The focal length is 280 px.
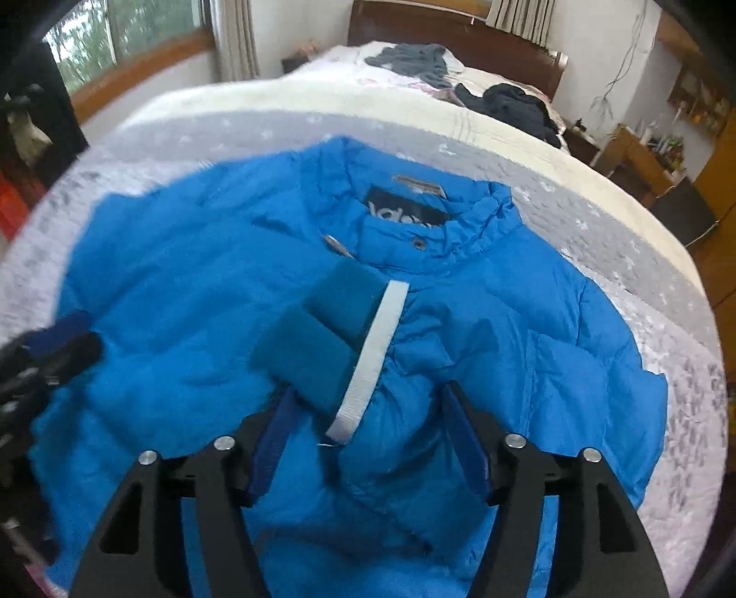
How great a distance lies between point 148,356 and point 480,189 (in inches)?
10.80

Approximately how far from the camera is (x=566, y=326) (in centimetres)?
16.1

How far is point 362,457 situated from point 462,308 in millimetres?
82

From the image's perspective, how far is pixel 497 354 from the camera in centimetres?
11.7

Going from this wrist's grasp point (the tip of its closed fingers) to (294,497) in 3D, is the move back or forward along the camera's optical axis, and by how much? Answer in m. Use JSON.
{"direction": "back", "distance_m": 0.032}

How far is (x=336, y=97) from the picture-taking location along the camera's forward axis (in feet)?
1.061

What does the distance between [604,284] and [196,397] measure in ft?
1.112

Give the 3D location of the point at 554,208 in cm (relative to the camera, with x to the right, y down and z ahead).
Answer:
(20.7, -11.5, 24.7)

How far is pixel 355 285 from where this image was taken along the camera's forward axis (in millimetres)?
140

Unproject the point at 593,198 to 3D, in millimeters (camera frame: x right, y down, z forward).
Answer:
(323, -162, 281)

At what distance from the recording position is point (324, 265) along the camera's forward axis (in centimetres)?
16.1

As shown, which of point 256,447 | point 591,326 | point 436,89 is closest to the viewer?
point 256,447

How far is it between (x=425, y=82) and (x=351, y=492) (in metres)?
1.843

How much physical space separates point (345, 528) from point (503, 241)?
0.670 feet

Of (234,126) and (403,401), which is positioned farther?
(234,126)

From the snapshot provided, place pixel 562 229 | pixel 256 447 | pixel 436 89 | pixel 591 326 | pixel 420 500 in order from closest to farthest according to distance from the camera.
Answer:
pixel 256 447 → pixel 420 500 → pixel 591 326 → pixel 562 229 → pixel 436 89

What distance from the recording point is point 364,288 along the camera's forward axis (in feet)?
0.456

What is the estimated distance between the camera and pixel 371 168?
223 mm

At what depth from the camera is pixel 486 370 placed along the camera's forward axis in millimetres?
115

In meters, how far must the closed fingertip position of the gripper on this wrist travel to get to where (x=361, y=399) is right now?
0.022

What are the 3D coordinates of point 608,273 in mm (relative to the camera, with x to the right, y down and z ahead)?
(254, -40, 214)

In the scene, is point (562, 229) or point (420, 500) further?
point (562, 229)

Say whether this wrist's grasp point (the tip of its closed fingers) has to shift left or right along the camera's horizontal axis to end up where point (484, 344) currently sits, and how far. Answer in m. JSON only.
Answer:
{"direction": "right", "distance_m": 0.052}

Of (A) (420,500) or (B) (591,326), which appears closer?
(A) (420,500)

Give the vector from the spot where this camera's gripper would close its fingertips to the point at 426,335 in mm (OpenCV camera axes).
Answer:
(26, -26, 0)

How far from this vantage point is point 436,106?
1.121 ft

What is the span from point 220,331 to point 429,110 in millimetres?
398
